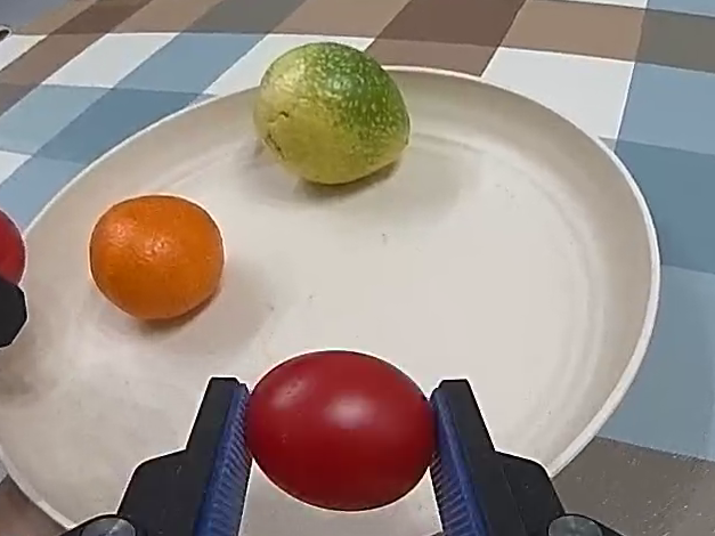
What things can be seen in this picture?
There is a plate, an orange fruit, a yellow-green fruit, a red oval object held in gripper jaws, part of another red object at the left edge, and a checked surface.
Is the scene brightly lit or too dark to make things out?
The scene is well lit, and the main objects are easy to make out.
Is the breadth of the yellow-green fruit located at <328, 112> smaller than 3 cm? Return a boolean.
False
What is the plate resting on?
The plate is resting on a surface with a checked pattern.
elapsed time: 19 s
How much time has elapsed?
19 seconds have elapsed.
